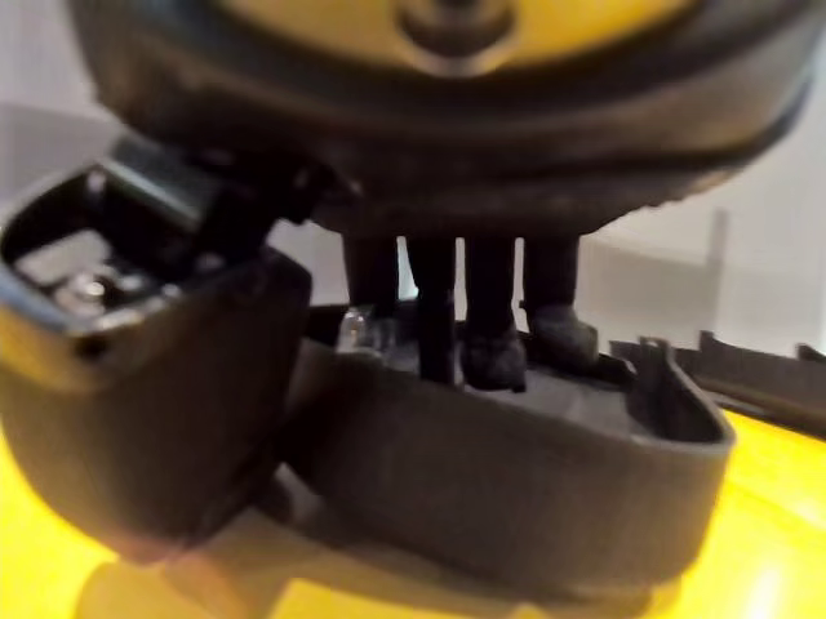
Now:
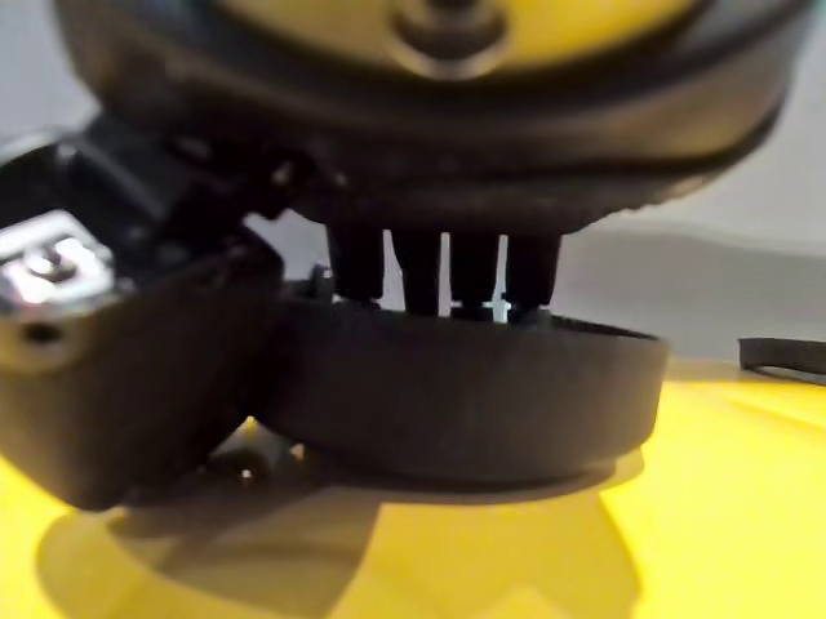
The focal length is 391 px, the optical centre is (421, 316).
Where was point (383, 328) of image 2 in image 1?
moved
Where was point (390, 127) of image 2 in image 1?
on the gripper
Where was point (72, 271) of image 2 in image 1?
moved
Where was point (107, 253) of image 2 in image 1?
moved
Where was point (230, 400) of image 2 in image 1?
on the gripper
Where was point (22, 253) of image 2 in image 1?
moved
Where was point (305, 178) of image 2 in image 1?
on the gripper
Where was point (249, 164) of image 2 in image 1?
on the gripper
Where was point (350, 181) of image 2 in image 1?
on the gripper
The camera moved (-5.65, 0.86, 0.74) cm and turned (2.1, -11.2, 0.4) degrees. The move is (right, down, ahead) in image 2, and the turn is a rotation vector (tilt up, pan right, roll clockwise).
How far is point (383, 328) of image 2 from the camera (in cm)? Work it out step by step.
Same point in image 1: it moved, so can't triangulate
Estimated depth ≈ 8.5 cm
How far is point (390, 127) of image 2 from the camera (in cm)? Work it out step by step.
Same point in image 1: it moves with the camera, so can't triangulate
Estimated depth ≈ 5.4 cm
